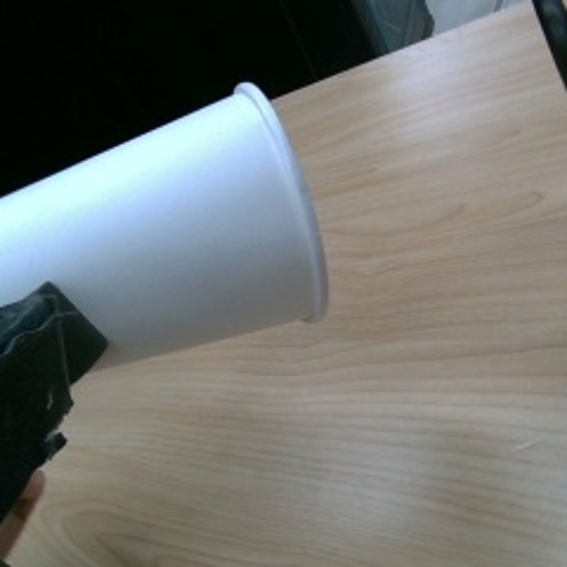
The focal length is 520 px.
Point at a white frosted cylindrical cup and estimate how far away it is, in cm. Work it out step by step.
Pixel: (166, 230)
Edges: (91, 159), (179, 347)
Span in the image = √((179 - 91)² + (347 - 159)²) = 208 px
Real span ≈ 5.6 cm
Depth = focal length · real span / span in the image = 520 · 5.6 / 208 = 14.0 cm
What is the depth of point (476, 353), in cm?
23.0
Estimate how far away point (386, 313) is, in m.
0.28
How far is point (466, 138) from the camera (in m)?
0.34
